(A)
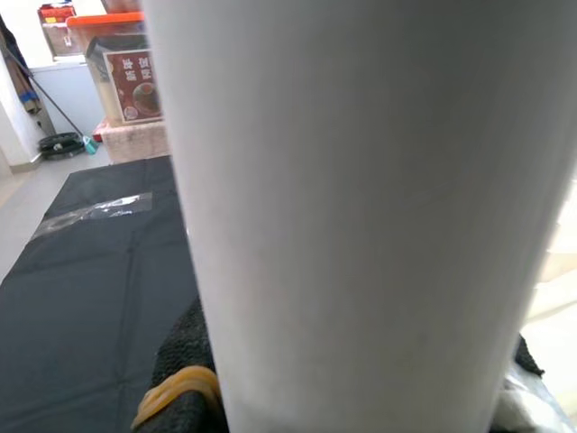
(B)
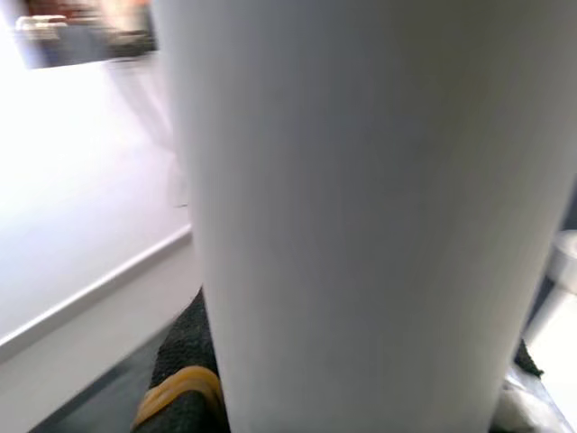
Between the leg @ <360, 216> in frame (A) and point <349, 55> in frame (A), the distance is 20 millimeters.
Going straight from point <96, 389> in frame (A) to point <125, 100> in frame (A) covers 769 millimeters.
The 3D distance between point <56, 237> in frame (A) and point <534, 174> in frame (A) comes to 518 millimeters.
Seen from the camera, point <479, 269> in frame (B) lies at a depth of 49 millimeters.
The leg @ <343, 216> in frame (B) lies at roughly 45 millimeters from the camera.
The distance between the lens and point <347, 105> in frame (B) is 41 millimeters.
